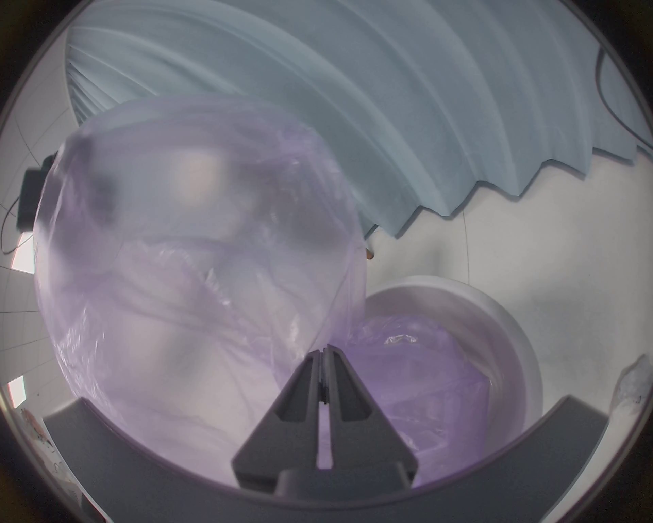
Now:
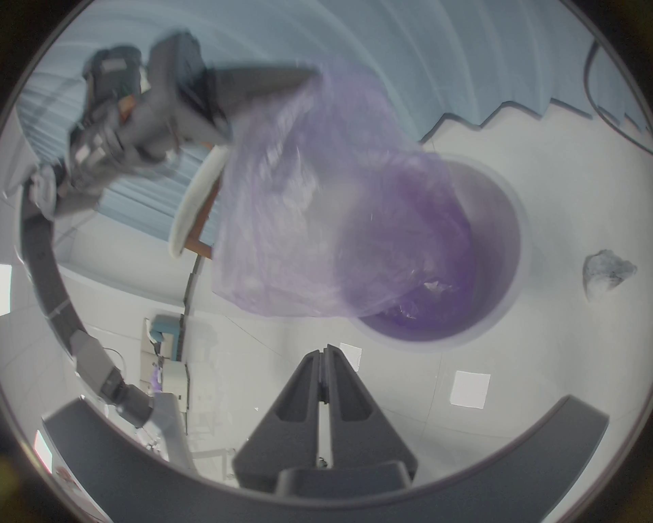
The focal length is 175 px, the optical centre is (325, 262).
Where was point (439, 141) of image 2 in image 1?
[471, 215]
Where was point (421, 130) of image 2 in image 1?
[450, 203]
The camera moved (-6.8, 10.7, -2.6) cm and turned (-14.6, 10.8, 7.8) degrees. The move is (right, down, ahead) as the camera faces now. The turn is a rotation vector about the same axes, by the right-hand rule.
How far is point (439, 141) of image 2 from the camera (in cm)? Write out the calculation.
Same point in image 1: (471, 215)
Lens distortion: too large to triangulate
Depth ≈ 40.3 cm
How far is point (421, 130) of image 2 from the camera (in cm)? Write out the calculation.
Same point in image 1: (450, 203)
Lens distortion: too large to triangulate
Depth ≈ 39.9 cm
